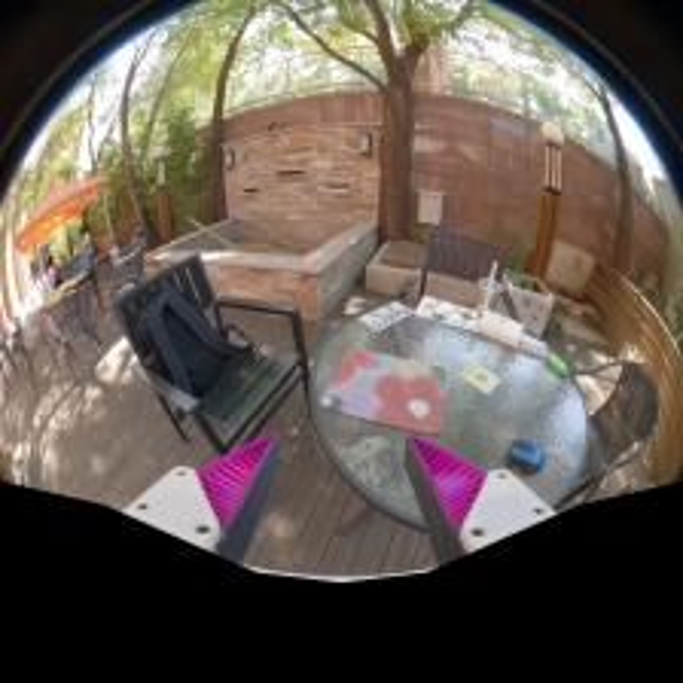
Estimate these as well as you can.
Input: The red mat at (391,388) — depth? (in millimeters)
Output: 580 millimetres.
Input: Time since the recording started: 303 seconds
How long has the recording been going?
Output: The recording has been going for 303 seconds.
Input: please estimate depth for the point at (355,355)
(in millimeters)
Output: 675 millimetres.
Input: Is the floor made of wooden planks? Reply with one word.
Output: Yes
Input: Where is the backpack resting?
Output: The backpack is on the dark slatted armchair to the left of the round table.
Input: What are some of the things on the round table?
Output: A floral mat, a blue computer mouse, a yellow card, papers and a clear cup
